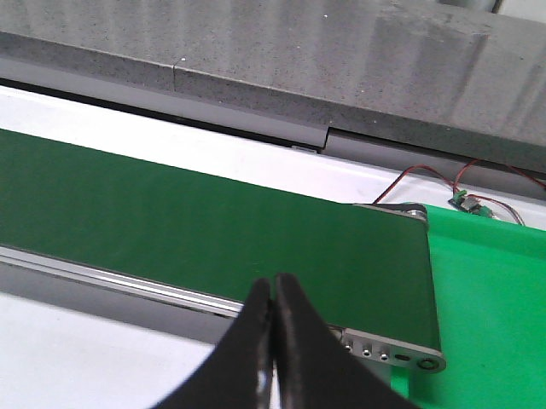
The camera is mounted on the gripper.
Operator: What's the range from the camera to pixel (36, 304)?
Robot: 39 centimeters.
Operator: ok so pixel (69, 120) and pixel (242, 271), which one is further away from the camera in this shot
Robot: Pixel (69, 120).
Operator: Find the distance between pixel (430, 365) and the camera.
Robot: 33 centimeters.
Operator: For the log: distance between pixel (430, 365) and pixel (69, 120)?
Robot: 56 centimeters.
